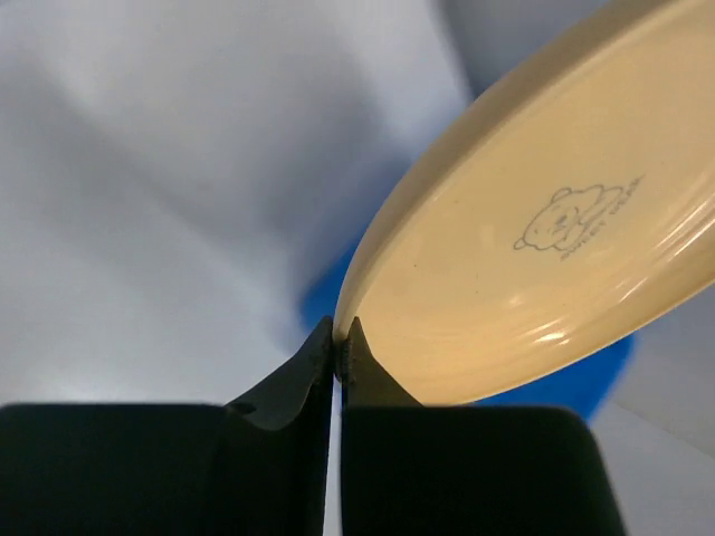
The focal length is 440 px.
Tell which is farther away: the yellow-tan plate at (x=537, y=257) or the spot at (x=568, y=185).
The yellow-tan plate at (x=537, y=257).

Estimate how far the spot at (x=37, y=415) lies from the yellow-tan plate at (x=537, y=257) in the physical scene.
177 millimeters.

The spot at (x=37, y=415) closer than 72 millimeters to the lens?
Yes.

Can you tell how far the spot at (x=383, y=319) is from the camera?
160 millimeters.

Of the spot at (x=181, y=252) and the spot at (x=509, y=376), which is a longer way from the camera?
The spot at (x=181, y=252).

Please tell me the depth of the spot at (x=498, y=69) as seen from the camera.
439 millimeters.

